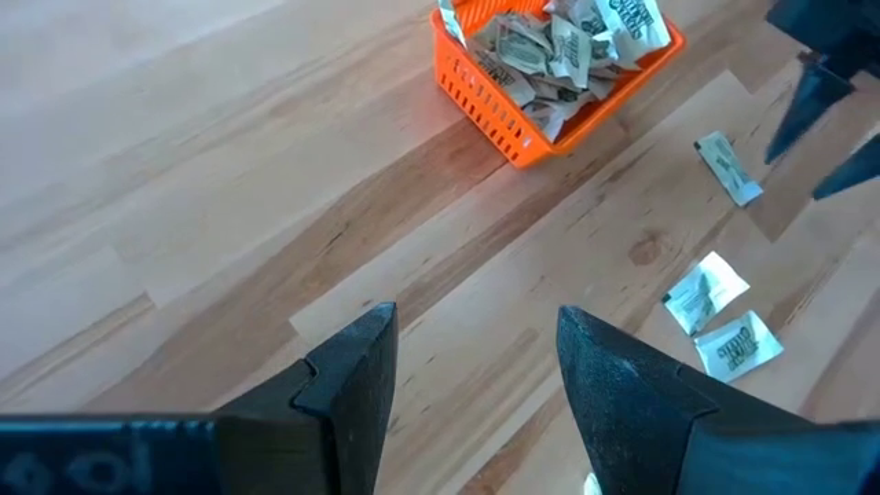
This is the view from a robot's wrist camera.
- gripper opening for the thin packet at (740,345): 1.4 inches
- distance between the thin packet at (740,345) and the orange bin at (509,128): 8.9 inches
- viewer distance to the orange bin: 10.9 inches
